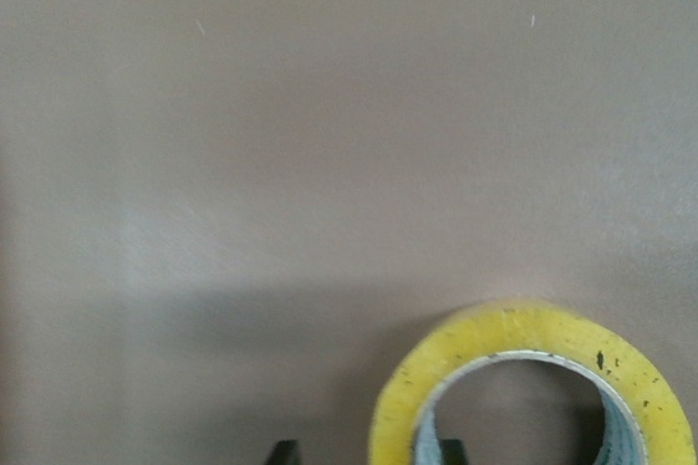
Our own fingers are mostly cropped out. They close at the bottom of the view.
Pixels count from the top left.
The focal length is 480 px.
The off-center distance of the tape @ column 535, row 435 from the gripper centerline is 0.068 metres right.
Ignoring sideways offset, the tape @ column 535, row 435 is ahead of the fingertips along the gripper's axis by 0.038 metres.
